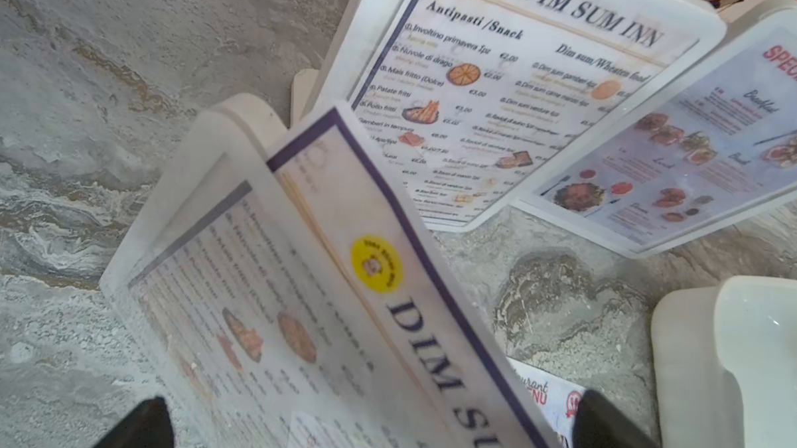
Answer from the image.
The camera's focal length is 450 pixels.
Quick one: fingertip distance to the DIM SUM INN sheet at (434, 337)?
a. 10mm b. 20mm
b
